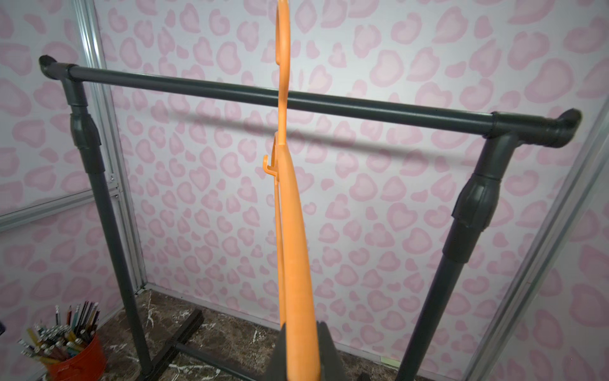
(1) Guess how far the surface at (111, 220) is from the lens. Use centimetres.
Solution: 40.4 cm
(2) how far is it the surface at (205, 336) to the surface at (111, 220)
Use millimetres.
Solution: 481 mm
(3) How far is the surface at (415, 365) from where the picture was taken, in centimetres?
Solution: 30.2 cm
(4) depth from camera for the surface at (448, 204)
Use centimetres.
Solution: 52.0 cm
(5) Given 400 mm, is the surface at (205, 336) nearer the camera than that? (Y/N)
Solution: N
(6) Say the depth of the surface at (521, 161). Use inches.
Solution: 18.0 in
